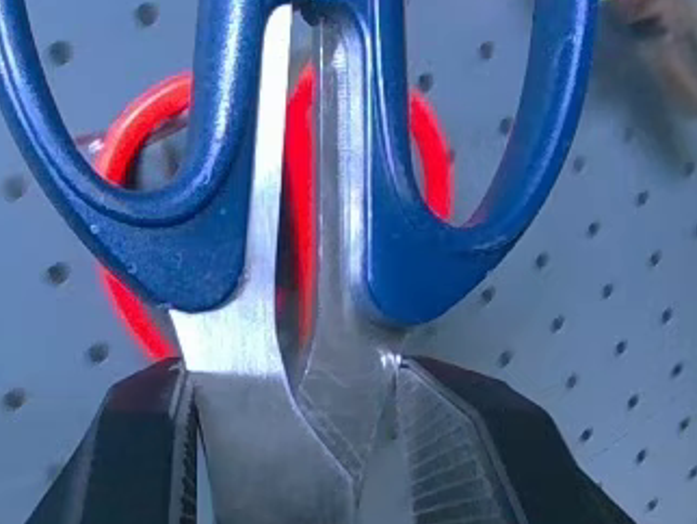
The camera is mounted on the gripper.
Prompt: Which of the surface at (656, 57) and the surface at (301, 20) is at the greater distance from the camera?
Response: My answer is the surface at (656, 57).

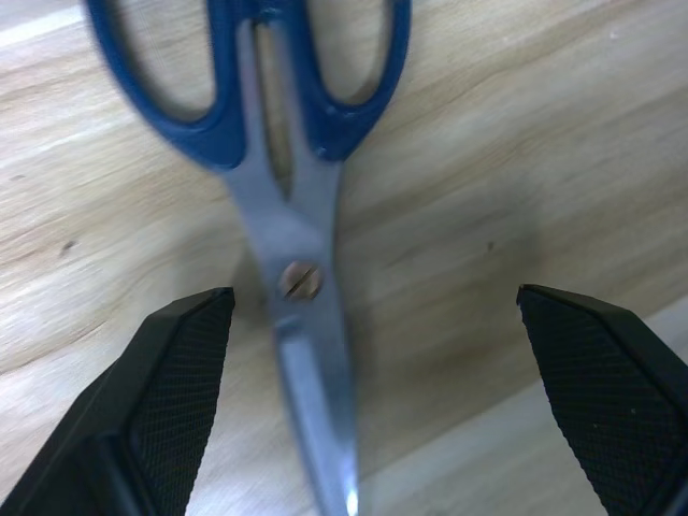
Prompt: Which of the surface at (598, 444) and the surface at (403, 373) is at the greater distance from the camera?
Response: My answer is the surface at (403, 373).

